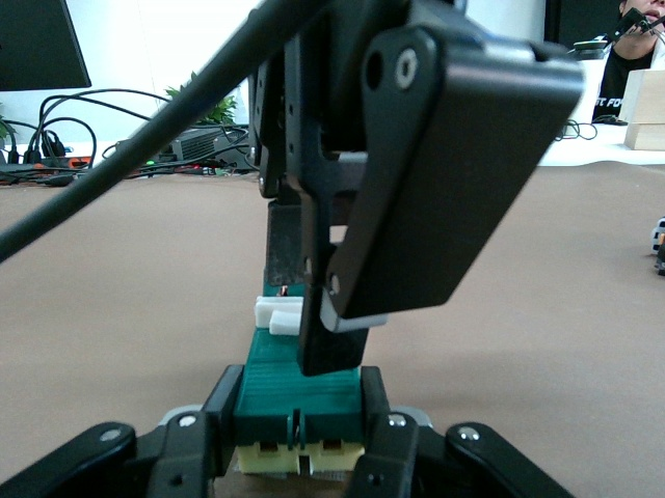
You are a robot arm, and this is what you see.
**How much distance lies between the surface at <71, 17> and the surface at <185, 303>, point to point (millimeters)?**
Approx. 740 mm.

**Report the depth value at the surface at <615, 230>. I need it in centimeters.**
Approx. 35.6 cm.

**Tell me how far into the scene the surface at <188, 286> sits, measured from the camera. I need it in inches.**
Approx. 11.2 in.

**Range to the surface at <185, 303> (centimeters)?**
Approx. 26.3 cm.

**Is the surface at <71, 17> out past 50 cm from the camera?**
Yes.

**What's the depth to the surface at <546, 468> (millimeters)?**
Approx. 142 mm.

